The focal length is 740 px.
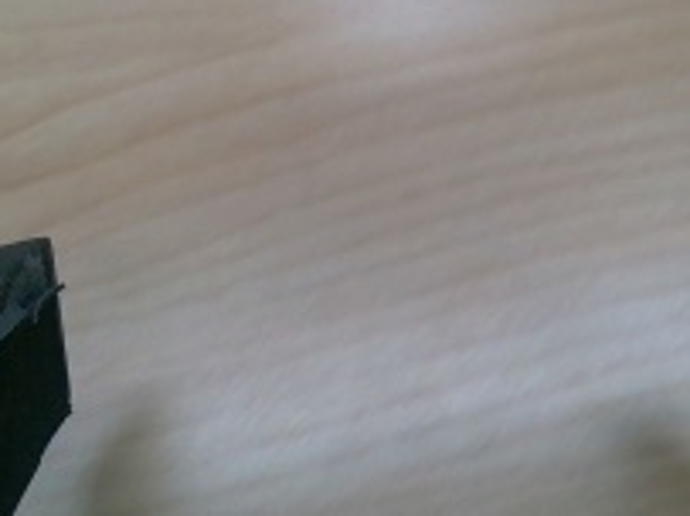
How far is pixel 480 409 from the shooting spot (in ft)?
0.424

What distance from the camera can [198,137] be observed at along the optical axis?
15.6 cm

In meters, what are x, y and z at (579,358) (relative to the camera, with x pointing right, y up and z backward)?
(0.042, -0.018, -0.133)

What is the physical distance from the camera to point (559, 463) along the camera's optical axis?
0.408 feet

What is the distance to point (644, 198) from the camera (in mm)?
148

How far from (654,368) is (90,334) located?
10.3 centimetres

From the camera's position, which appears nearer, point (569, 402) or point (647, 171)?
point (569, 402)

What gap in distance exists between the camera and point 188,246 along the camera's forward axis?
0.145 m

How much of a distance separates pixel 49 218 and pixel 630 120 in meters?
0.122

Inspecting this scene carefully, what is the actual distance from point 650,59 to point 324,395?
0.104 metres

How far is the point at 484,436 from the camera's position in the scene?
0.127 m

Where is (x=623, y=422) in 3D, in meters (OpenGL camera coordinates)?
(0.048, -0.028, -0.128)

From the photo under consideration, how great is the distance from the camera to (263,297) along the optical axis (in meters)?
0.140

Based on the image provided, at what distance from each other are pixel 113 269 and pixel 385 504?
0.068 meters

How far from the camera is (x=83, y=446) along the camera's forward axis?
0.416ft

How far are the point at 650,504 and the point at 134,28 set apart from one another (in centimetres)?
14.4

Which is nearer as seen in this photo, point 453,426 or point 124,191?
point 453,426

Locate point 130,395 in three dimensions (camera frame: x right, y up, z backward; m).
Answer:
(-0.038, -0.025, -0.131)

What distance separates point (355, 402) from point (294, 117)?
0.211 feet

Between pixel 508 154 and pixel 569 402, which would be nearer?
pixel 569 402

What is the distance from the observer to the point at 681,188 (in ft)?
0.490
